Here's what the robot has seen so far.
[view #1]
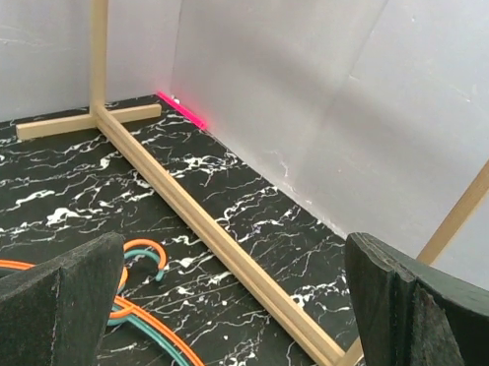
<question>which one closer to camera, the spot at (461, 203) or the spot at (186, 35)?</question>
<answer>The spot at (461, 203) is the nearer one.</answer>
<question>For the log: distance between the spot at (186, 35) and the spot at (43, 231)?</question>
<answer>20.1 inches or so.</answer>
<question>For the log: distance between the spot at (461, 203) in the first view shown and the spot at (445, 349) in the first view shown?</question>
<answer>Estimated: 9.2 inches.</answer>
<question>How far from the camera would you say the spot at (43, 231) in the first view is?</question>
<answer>Depth: 20.3 inches.</answer>
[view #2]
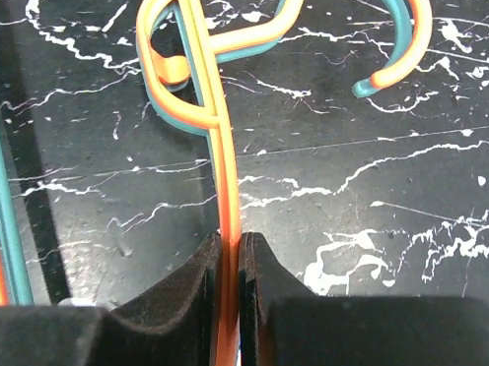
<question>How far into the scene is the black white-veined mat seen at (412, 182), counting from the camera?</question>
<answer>Estimated at 7.7 inches.</answer>
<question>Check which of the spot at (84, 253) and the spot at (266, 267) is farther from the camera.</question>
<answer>Farther: the spot at (84, 253)</answer>
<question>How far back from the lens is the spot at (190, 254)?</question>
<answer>That's 7.0 inches.</answer>
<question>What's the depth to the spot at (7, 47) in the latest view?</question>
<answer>That's 7.0 inches.</answer>
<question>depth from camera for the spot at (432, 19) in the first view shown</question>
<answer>19.7 inches, roughly.</answer>
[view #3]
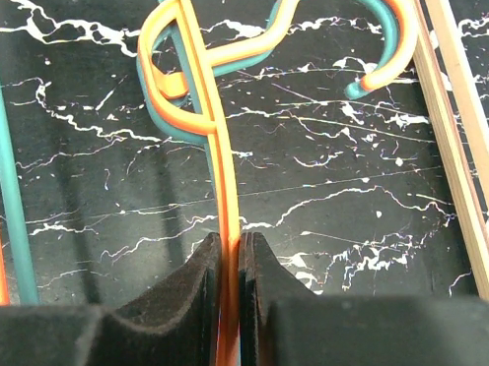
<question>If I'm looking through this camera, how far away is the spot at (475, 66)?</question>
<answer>That's 14.0 inches.</answer>
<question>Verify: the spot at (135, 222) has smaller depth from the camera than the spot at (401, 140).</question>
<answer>yes</answer>
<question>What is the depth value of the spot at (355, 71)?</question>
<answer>About 12.3 inches.</answer>
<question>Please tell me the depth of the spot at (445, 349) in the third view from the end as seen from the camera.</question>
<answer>I'd estimate 3.0 inches.</answer>
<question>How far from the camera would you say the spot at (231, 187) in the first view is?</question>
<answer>The depth is 27.2 inches.</answer>
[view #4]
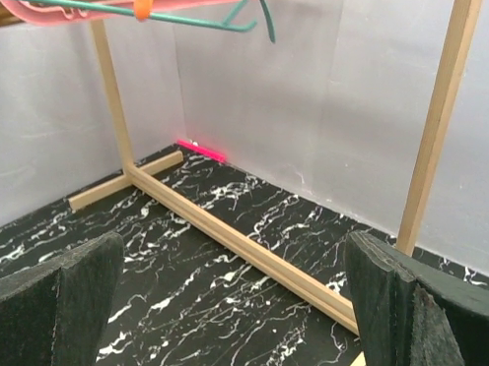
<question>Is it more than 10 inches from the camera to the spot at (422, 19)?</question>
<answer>yes</answer>
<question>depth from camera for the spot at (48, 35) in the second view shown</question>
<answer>It's about 7.2 inches away.</answer>
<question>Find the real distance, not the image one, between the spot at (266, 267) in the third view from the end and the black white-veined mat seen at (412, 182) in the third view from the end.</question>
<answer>Somewhere around 5.0 inches.</answer>
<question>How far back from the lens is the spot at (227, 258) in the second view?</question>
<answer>It's roughly 5.2 inches from the lens.</answer>
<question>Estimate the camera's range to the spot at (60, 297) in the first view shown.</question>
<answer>Looks like 3.9 inches.</answer>
